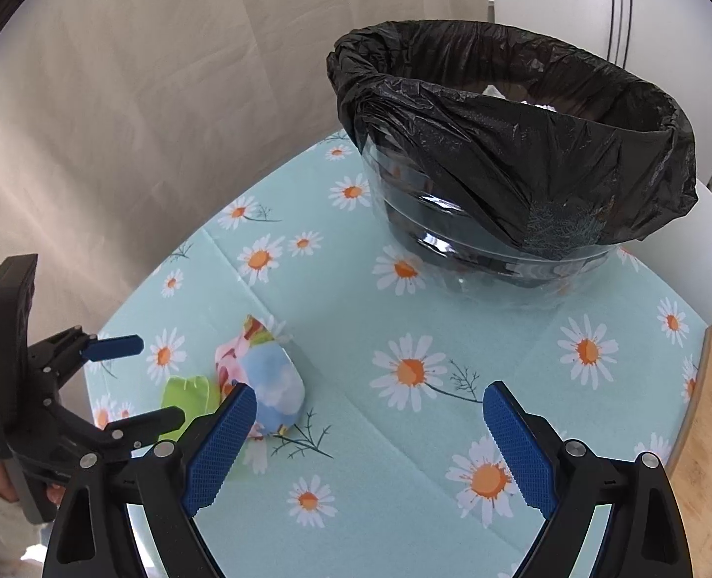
Q1. Camera distance of the spot at [403, 182]?
A1. Approximately 0.169 m

Q2. Please tell me the depth of the spot at [526, 134] as seen from the camera.
A2. Approximately 0.095 m

Q3. Is the spot at [486, 260] located more distant from the camera compared to the spot at [373, 208]? Write 1 for yes and 0 for no.
A3. 0

Q4. Is it the spot at [517, 205] or the spot at [448, 95] that's farther from the camera?
A4. The spot at [517, 205]

Q5. Depth estimate for the spot at [319, 468], please.
A5. Approximately 0.198 m

